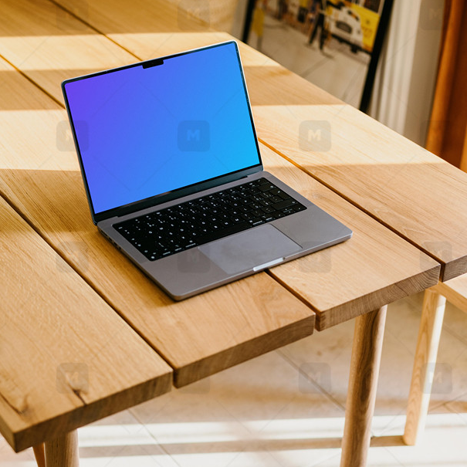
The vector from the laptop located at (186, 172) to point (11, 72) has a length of 0.51 metres.
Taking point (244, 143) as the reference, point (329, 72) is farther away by 1.19 metres.
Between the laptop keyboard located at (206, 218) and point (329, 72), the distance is 1.36 metres.
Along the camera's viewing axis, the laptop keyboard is 2.13 metres out.
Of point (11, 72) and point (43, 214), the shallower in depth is point (43, 214).
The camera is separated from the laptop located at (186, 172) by 2.17 metres.
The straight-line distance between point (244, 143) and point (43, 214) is 0.34 metres.
